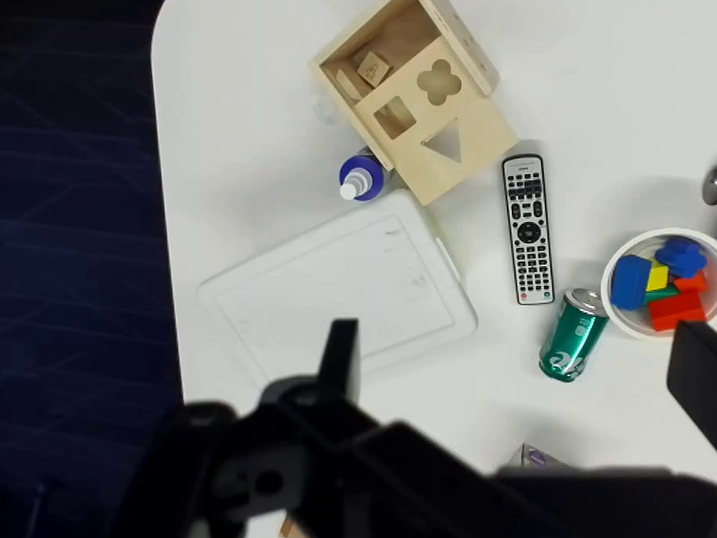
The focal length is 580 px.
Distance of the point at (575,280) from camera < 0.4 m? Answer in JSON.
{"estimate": false}
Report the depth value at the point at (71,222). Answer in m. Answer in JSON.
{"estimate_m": 1.831}
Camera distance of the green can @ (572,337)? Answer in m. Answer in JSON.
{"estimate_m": 0.742}
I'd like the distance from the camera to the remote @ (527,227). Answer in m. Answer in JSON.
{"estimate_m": 0.751}
